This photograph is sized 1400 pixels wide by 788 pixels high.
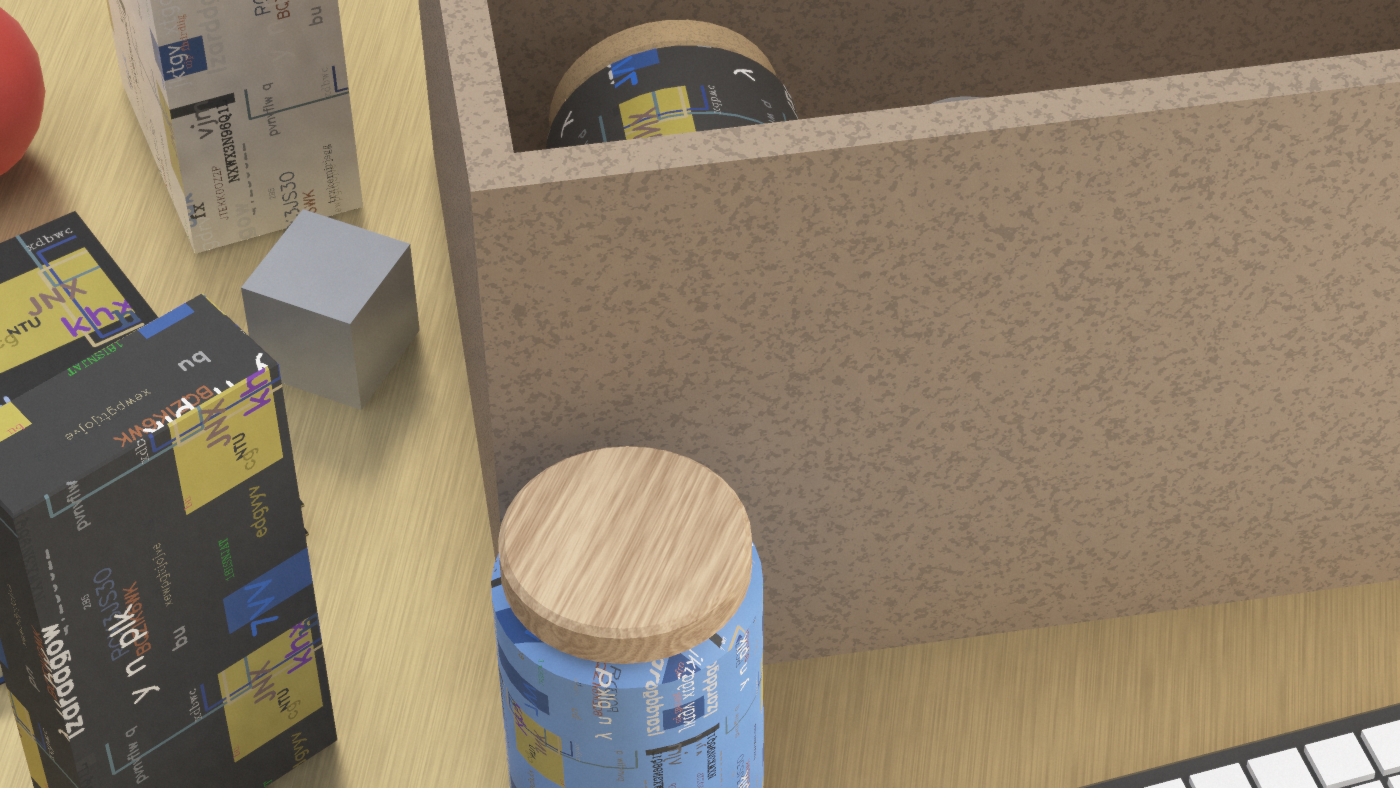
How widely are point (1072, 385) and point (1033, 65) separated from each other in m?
0.268

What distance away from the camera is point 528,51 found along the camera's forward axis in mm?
1170

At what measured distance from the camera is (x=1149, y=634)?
105.3 cm

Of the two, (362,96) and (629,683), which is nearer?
(629,683)

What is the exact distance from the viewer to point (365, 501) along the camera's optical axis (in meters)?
1.097

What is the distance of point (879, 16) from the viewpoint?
3.885ft

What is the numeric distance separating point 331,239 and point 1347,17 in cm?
39.1

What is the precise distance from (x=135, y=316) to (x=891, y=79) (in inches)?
11.43

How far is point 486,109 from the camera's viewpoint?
0.901 meters

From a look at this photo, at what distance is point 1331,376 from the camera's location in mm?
989

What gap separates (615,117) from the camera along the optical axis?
1.098 m

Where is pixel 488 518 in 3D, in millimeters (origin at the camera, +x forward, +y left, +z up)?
(1091, 71, -42)

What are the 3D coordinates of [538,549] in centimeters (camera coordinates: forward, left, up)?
(91.3, 4.5, -4.3)

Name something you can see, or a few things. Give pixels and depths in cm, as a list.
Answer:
- jar (629,627): 89.3 cm

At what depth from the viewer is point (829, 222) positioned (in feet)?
2.980

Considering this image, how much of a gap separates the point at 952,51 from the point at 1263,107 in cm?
30.9

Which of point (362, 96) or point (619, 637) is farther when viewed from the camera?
point (362, 96)

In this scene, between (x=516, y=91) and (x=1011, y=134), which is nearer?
(x=1011, y=134)
